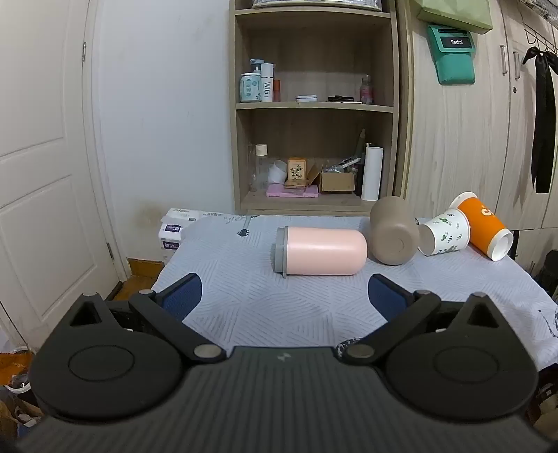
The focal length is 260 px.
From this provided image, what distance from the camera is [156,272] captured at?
1399 mm

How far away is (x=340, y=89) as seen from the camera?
0.891m

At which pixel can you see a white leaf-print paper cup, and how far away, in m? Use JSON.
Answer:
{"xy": [445, 232], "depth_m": 0.345}

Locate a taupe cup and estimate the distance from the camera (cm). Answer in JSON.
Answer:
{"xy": [394, 230], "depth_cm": 32.5}

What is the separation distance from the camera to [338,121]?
3.068 ft

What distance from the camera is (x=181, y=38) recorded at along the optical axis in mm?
899

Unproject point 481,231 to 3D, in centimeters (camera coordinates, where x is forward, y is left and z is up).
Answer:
(35.2, -34.6, -2.9)

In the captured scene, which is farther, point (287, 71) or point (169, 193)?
point (169, 193)

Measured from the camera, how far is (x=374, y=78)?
0.802m

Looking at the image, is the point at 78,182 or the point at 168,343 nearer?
the point at 168,343

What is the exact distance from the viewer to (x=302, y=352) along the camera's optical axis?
0.061 m

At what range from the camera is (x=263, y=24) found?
2.254 feet

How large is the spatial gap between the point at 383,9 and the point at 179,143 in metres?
0.987

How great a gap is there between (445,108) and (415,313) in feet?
2.399

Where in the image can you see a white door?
(42, 157)

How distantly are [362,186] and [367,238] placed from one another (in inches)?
17.95

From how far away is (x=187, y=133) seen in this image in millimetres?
1072

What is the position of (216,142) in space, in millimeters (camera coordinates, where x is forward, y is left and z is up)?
(1081, 287, 317)

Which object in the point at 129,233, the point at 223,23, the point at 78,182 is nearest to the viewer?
the point at 223,23

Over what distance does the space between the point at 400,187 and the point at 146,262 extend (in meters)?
1.373

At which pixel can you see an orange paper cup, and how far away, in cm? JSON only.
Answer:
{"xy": [485, 225], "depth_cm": 35.0}

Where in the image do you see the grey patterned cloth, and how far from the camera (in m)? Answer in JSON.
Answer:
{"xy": [265, 307], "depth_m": 0.280}
